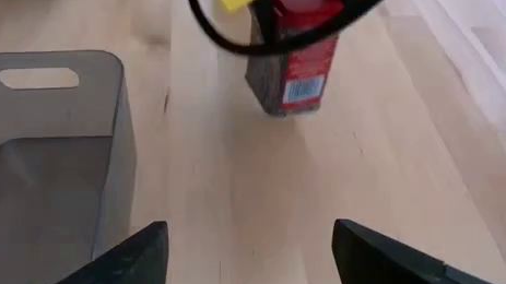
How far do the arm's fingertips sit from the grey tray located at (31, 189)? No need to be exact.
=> Around 0.23 metres to the grey tray located at (31, 189).
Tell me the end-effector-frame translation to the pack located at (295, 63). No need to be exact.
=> Estimate: 0.04 metres to the right, 0.04 metres up and 0.15 metres forward.
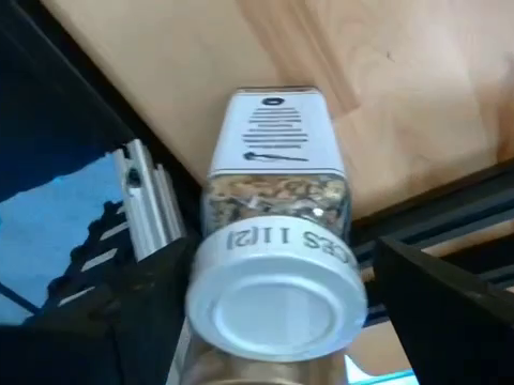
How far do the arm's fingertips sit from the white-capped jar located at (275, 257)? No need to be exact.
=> Around 0.03 metres to the white-capped jar located at (275, 257).
